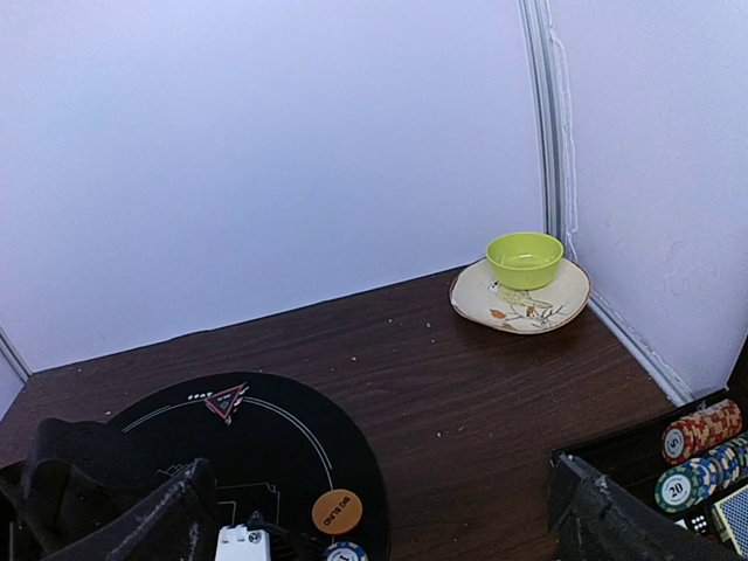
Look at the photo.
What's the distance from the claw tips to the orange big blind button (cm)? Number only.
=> 28.5
